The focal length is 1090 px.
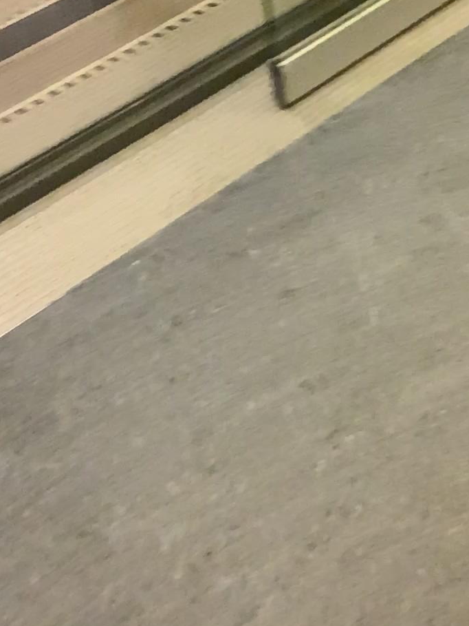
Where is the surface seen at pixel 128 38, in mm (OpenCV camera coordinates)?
(-260, -670, 2655)

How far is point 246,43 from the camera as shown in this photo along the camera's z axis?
2534 mm

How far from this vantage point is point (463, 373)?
1.74m

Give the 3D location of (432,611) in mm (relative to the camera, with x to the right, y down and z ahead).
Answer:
(264, 396, 1463)

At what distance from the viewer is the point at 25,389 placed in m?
1.86

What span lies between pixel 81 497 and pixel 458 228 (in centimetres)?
83

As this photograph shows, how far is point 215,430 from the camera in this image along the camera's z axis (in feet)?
5.69

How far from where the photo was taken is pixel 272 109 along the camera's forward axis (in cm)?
232

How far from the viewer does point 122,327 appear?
6.32 ft

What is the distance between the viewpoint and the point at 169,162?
2.25 meters

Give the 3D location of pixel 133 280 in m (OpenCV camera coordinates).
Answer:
(-0.18, -0.06, 2.01)

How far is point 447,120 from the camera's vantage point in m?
2.22

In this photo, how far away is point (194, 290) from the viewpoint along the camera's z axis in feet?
6.45

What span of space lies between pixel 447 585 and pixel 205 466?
0.41 metres
